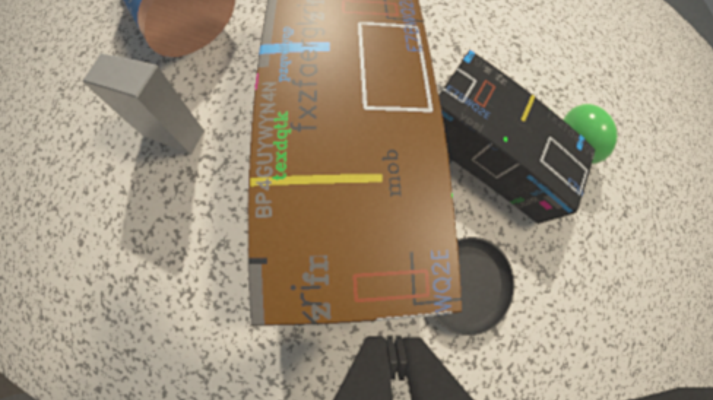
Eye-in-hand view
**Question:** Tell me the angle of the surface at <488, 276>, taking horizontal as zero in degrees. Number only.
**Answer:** 0

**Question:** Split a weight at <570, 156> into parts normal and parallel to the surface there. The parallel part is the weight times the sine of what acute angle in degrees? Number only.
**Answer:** 0

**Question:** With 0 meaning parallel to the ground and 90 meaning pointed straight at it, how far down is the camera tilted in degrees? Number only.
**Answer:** 75

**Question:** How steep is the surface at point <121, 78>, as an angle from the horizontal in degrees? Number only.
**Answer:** 0

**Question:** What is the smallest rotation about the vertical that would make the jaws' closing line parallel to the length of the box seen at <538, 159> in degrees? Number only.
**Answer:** 30

